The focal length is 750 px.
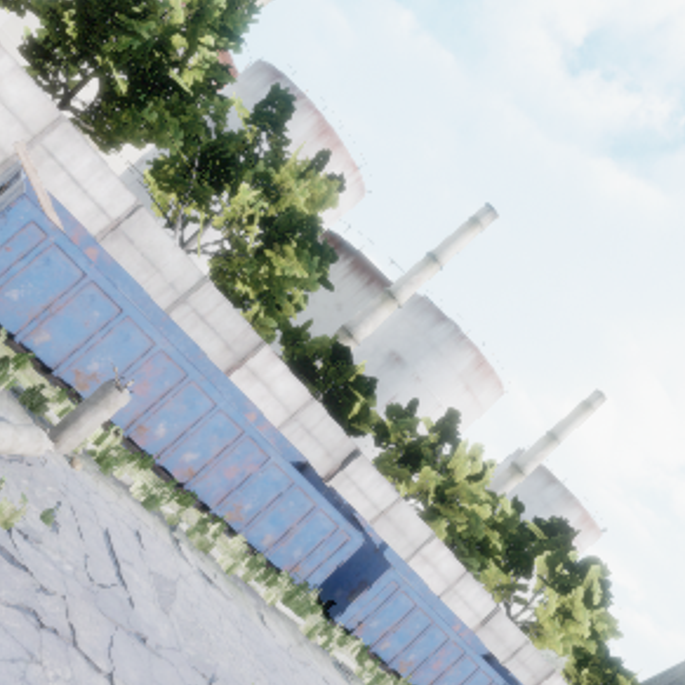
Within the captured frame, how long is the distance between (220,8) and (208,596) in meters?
17.6

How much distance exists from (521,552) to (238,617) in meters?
30.4

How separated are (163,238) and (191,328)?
2911mm

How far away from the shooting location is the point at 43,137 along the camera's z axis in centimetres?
1984

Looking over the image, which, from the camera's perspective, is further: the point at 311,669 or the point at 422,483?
the point at 422,483

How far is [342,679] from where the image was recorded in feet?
55.9

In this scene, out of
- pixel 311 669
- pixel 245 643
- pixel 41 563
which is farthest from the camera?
pixel 311 669

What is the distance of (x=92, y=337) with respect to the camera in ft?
49.3

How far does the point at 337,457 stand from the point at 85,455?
1446 cm

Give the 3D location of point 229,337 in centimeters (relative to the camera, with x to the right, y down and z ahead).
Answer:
(-353, -12, 2367)

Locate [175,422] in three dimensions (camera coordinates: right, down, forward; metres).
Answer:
(-3.62, 1.76, 16.38)

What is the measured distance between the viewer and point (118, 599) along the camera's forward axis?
1000 centimetres

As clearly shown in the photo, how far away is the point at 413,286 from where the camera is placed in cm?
6266

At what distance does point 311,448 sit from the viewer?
26459mm

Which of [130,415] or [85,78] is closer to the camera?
[130,415]

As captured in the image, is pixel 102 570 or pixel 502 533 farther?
pixel 502 533

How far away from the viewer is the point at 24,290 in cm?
1426

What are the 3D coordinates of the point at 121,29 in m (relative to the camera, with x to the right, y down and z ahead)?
(-5.86, -8.27, 20.24)

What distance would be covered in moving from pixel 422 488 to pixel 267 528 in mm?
15393

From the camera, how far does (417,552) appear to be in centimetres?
3008

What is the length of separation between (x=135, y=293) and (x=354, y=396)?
13.3 metres

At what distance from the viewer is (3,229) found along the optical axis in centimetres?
1372

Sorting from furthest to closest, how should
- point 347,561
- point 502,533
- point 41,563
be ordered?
point 502,533
point 347,561
point 41,563
